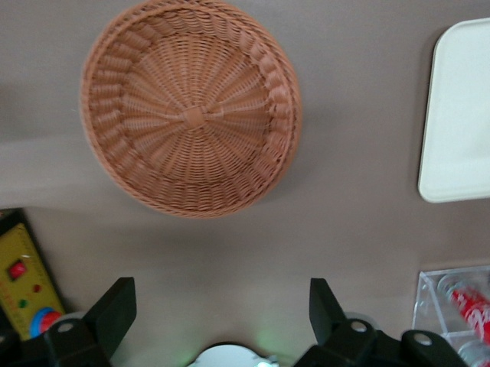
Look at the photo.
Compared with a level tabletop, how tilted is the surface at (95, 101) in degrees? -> 58
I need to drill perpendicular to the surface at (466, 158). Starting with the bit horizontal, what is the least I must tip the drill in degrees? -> 89
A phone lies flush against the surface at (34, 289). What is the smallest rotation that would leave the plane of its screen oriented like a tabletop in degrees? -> 90
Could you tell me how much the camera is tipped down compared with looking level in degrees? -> 68
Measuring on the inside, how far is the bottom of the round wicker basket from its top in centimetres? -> 4.7
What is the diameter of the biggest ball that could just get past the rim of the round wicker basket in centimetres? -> 27.5
